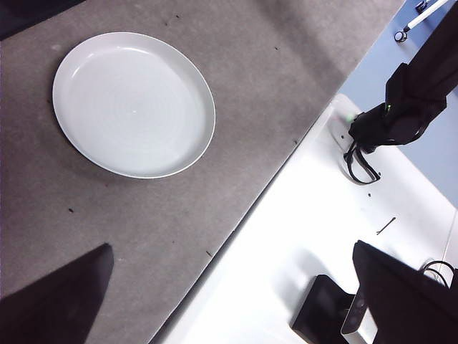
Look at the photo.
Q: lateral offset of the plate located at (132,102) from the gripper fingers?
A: left: 0.125 m
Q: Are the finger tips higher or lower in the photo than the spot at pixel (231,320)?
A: higher
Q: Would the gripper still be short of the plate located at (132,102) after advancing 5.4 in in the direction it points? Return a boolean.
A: true
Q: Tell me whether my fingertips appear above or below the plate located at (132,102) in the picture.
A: below
